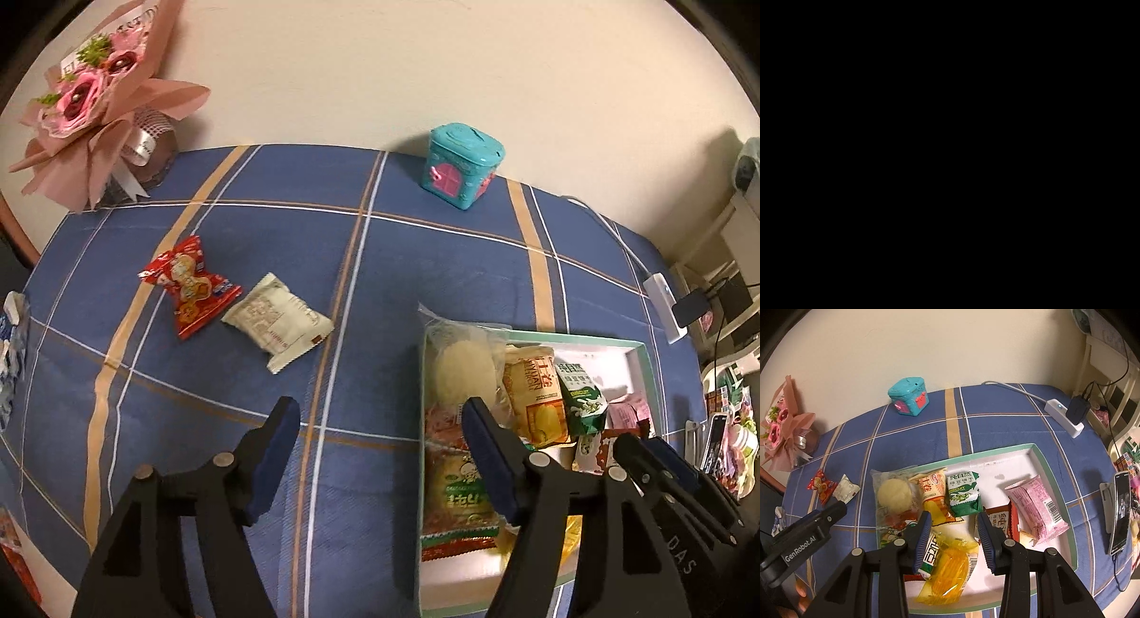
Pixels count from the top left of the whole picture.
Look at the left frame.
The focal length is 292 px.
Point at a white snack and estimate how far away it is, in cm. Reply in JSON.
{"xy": [280, 325], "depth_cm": 22.1}
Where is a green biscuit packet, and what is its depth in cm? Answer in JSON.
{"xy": [579, 397], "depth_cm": 18.8}
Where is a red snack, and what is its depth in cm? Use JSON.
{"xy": [188, 286], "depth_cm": 20.7}
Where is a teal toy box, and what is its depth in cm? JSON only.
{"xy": [461, 164], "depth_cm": 27.6}
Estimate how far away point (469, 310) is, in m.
0.263
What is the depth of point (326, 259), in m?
0.273
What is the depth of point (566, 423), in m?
0.185
